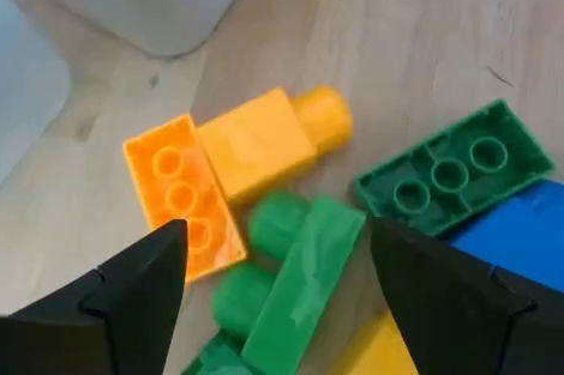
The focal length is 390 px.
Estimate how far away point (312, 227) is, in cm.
14.2
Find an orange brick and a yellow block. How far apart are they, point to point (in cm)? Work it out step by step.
Orange brick: pixel (186, 204), depth ~ 15.9 cm
Yellow block: pixel (274, 140), depth ~ 15.0 cm
Offset across the image ~ 4.3 cm
Depth offset = 15.9 - 15.0 = 0.9 cm
Straight-line distance = sqrt(offset across the image**2 + depth offset**2) = sqrt(4.3**2 + 0.9**2) = 4.4 cm
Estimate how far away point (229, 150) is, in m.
0.151
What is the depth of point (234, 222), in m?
0.155
